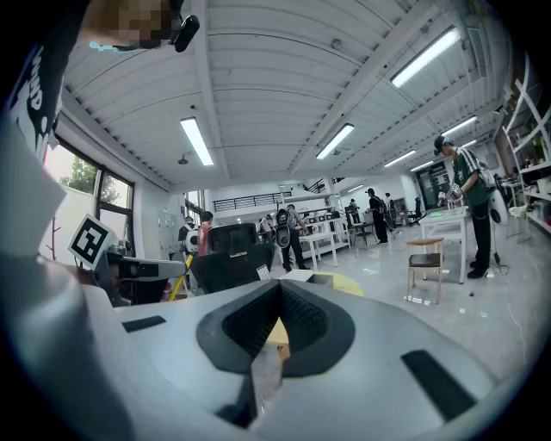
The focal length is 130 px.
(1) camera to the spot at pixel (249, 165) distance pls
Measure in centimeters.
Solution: The spot at pixel (249, 165) sits about 351.9 centimeters away.
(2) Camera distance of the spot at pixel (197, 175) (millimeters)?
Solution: Its depth is about 3402 millimeters.
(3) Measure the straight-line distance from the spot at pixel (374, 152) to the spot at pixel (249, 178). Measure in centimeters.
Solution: Best guess: 420.5 centimeters.
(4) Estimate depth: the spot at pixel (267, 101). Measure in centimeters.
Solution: Looks like 160.2 centimeters.
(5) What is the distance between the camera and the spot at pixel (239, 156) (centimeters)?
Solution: 297.0 centimeters or so.
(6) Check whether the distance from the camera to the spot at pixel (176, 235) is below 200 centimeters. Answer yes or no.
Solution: no
